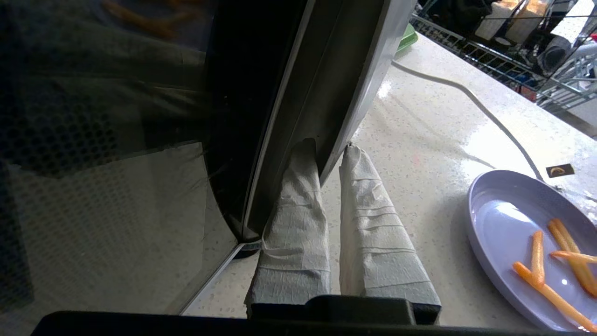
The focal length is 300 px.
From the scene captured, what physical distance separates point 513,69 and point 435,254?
858 mm

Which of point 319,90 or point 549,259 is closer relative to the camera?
point 319,90

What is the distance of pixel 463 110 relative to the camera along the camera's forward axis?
46.9 cm

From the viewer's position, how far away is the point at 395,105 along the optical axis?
428 millimetres

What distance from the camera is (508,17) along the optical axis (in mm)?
868

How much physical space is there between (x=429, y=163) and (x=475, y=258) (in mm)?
122

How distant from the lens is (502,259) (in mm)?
319

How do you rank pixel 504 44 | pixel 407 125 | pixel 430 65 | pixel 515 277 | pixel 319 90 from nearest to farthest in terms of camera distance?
1. pixel 319 90
2. pixel 515 277
3. pixel 407 125
4. pixel 430 65
5. pixel 504 44

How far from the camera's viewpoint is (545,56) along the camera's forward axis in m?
0.83

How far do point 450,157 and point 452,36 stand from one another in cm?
71.1

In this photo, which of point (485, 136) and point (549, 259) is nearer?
point (549, 259)

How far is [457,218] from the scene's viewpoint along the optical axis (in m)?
0.34

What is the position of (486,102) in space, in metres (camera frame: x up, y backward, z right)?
(0.112, -0.505, 0.315)

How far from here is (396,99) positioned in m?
0.43

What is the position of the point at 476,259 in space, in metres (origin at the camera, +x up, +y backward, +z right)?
(-0.093, -0.311, 0.184)

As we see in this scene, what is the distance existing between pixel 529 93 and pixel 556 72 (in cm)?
8.3

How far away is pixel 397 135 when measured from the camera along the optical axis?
39.2 cm
